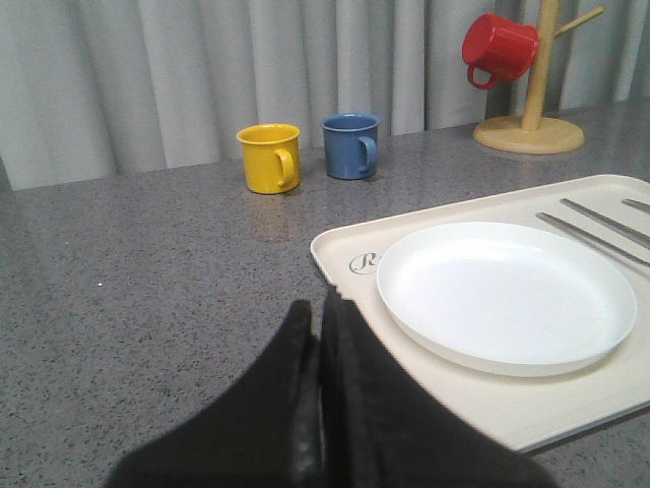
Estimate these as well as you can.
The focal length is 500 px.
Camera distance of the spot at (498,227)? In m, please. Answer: 0.459
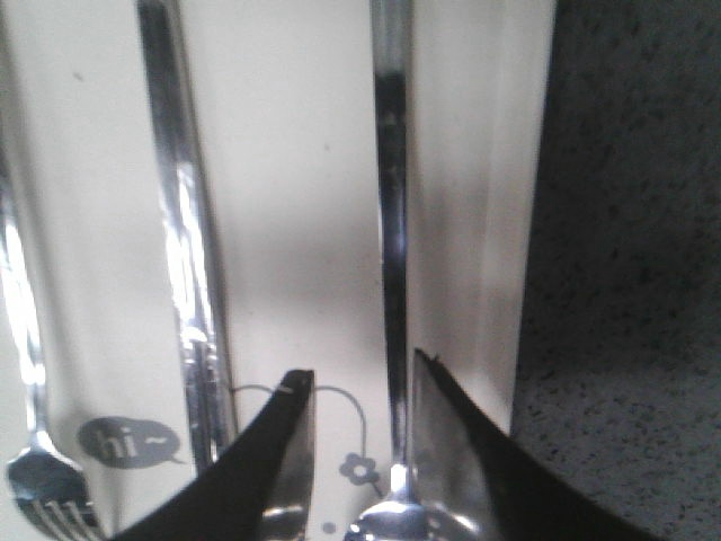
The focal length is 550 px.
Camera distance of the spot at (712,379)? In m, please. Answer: 0.157
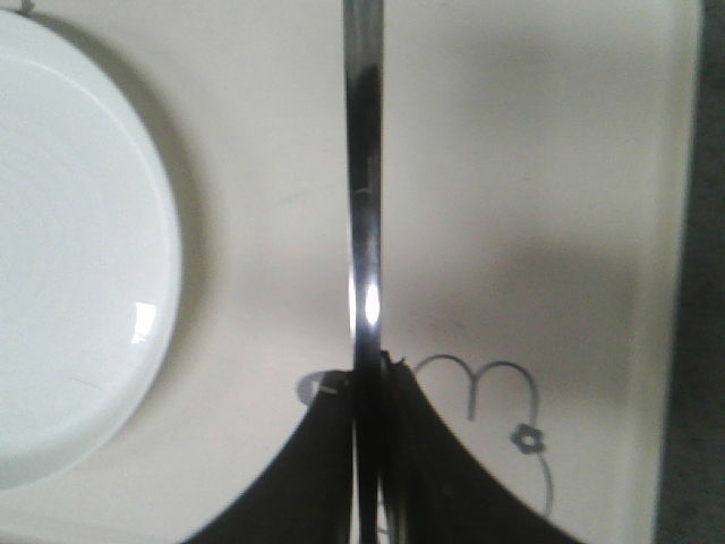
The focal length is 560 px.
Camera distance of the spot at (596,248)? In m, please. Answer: 0.201
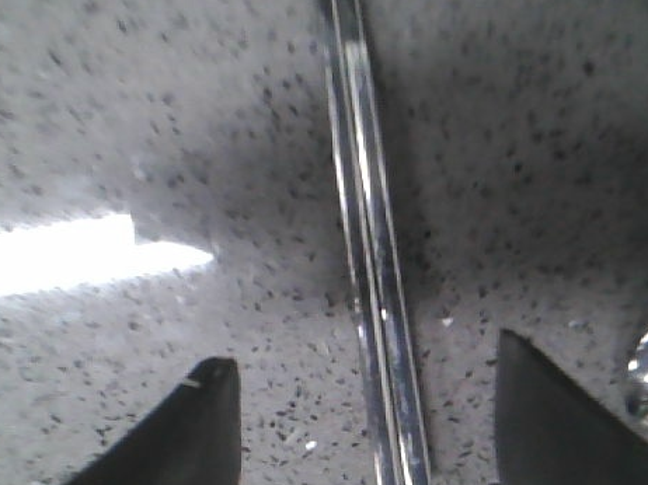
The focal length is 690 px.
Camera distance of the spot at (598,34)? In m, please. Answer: 0.153
